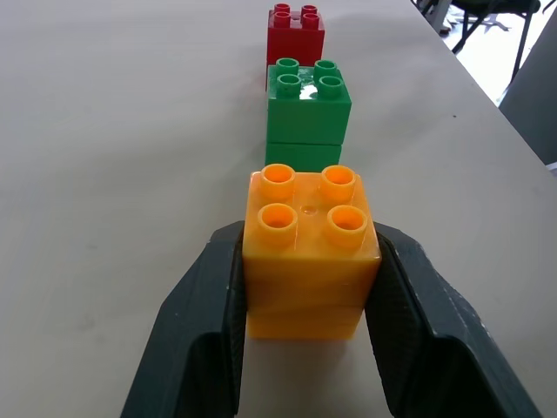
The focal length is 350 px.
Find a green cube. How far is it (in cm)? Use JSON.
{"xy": [310, 104], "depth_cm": 13.5}
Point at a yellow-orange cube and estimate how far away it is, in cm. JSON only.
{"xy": [310, 252], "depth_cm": 7.5}
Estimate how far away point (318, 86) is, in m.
0.139
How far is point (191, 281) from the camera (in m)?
0.068
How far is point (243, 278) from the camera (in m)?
0.077
